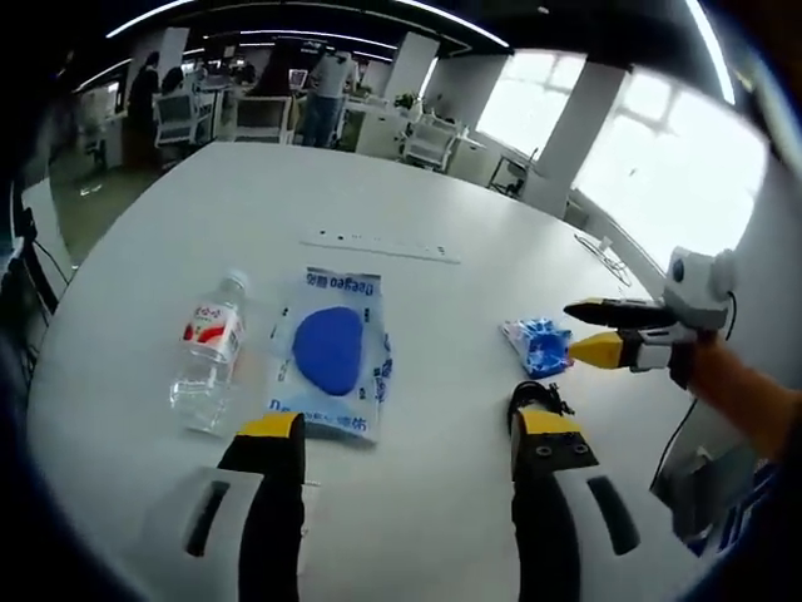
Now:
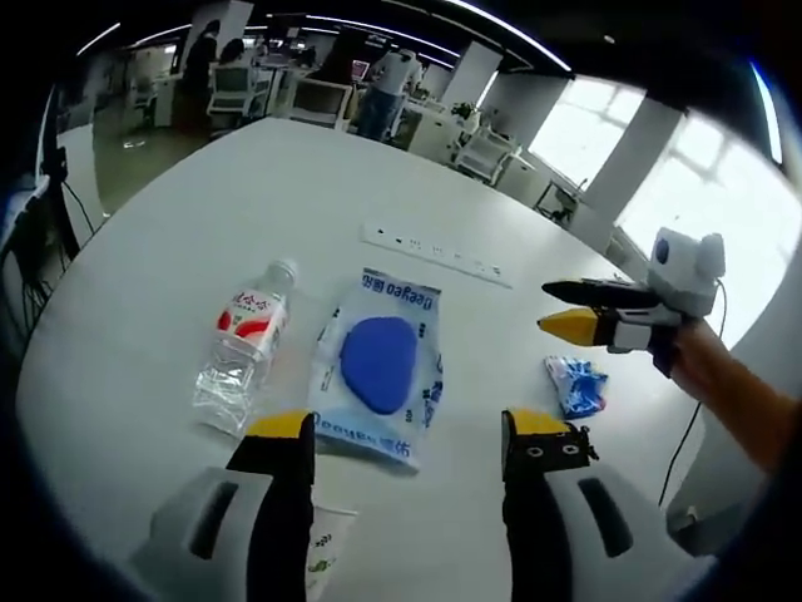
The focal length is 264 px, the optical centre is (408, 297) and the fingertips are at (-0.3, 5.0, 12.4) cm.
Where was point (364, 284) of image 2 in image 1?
[308, 282]
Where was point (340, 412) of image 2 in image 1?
[298, 398]
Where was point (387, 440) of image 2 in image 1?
[344, 418]
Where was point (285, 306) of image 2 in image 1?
[238, 312]
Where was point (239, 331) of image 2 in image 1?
[201, 338]
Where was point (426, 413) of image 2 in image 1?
[379, 389]
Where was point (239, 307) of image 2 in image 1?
[198, 319]
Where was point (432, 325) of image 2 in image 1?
[376, 308]
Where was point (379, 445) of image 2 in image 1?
[335, 423]
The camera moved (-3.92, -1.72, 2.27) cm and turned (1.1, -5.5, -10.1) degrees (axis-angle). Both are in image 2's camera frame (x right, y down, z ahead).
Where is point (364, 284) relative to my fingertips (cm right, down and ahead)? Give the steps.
Match in image 1: (308, 282)
Lens distortion: too large to triangulate
Depth by eye ≈ 31.5 cm
Right of the camera ≈ -5.3 cm
Down from the camera ≈ -1.7 cm
From the fingertips = (right, down, depth) - fingertips = (-5.3, -1.7, 31.5) - (-0.3, 5.0, 12.4) = (-5.0, -6.7, 19.1) cm
Would closing now pinch that exact spot? no
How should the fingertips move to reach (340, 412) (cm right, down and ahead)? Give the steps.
Match in image 1: (298, 398)
Lens distortion: too large to triangulate
Depth by eye ≈ 20.3 cm
Right of the camera ≈ -5.7 cm
Down from the camera ≈ 9.7 cm
From the fingertips = (right, down, depth) - fingertips = (-5.7, 9.7, 20.3) - (-0.3, 5.0, 12.4) = (-5.4, 4.7, 7.9) cm
Would closing now pinch that exact spot? no
